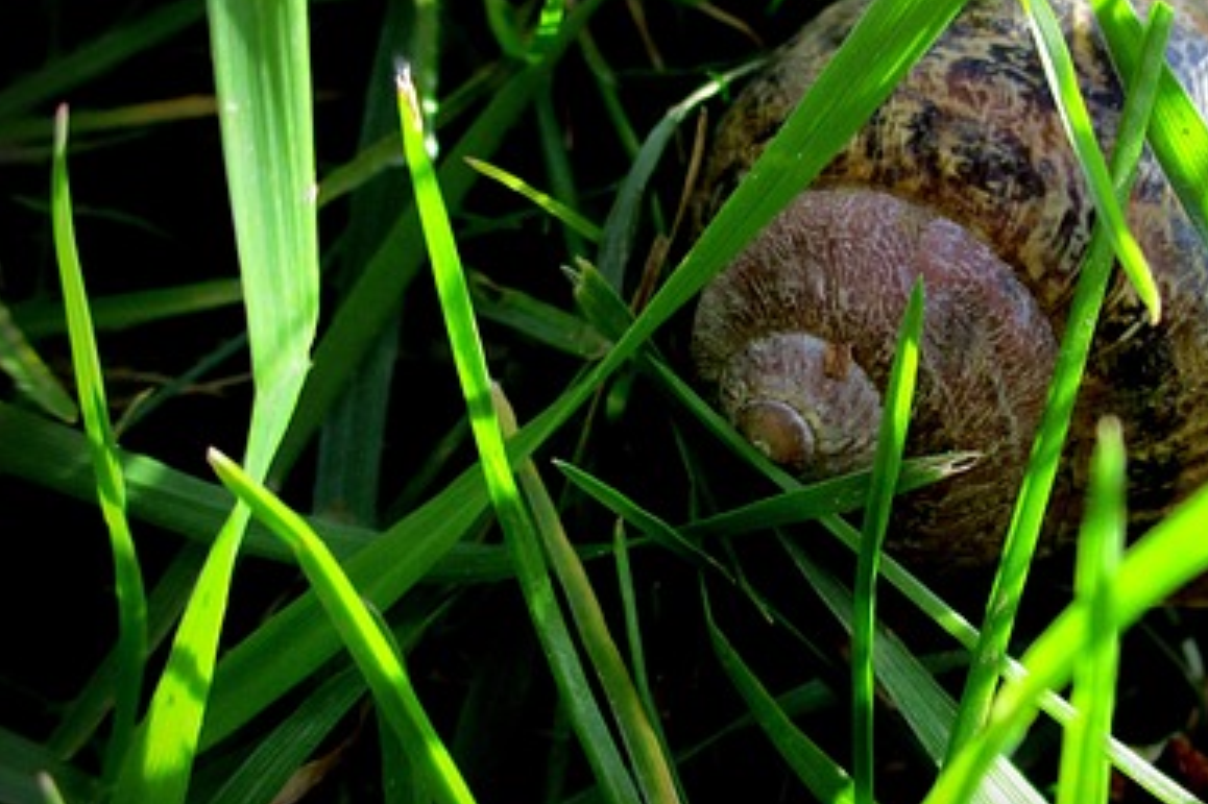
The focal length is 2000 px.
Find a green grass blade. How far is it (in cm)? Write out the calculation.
Pixel: (101, 458)
Endpoints: (57, 114), (114, 771)
Size in pixels = sqrt((114 - 57)^2 + (771 - 114)^2) = 659 px
Physical size: about 2.7 cm
Distance from the camera = focal length * physical size / size in pixels = 2000 * 2.7 / 659 = 8.2 cm
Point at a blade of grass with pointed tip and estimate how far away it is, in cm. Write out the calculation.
Pixel: (1062, 373)
Endpoints: (968, 736), (1156, 4)
Size in pixels = sqrt((1156 - 968)^2 + (736 - 4)^2) = 756 px
Physical size: about 3.1 cm
Distance from the camera = focal length * physical size / size in pixels = 2000 * 3.1 / 756 = 8.2 cm
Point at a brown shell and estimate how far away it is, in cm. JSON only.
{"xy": [1031, 254], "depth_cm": 9.3}
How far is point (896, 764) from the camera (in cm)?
10.1
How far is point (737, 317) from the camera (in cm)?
9.6
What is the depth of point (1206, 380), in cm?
9.4
